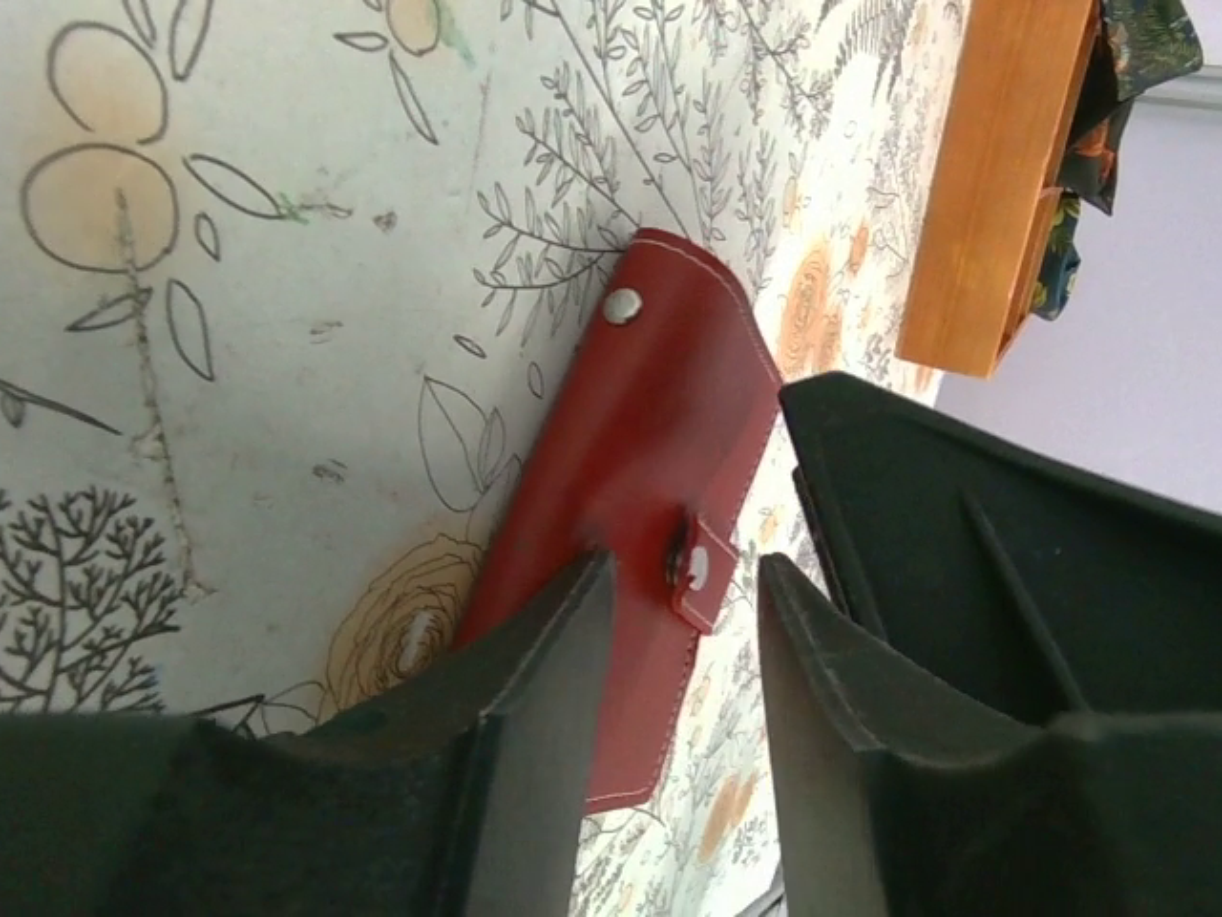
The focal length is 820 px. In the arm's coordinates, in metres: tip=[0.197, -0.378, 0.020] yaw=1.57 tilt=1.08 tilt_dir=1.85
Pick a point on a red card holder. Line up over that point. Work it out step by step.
Red card holder: at (652, 440)
Going straight down, the gripper lands at: (621, 547)
Gap right in the image: about 0.013 m
Gap up in the image: about 0.016 m
Image right, in the arm's axes = (cos(yaw), sin(yaw)) = (cos(1.57), sin(1.57)) = (0.001, 1.000)
Image up, in the arm's axes = (-sin(yaw), cos(yaw)) = (-1.000, 0.001)
Move = gap right * image right + gap up * image up = 0.013 * (0.001, 1.000) + 0.016 * (-1.000, 0.001) = (-0.016, 0.013) m
Target = tip + move = (0.197, -0.378) + (-0.016, 0.013) = (0.181, -0.365) m
Length of the move = sqrt((-0.016)^2 + 0.013^2) = 0.021 m
Lined up to begin with (within 0.02 m)? 0.021 >= 0.02, so no
